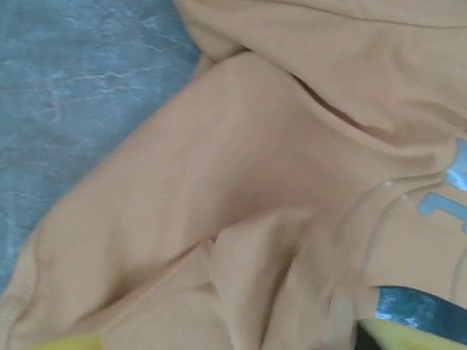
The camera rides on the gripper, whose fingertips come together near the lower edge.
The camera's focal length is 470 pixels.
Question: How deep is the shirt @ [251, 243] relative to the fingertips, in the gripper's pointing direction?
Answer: ~92 mm

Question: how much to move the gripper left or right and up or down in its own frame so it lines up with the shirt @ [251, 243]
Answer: Right by 10 mm and down by 39 mm

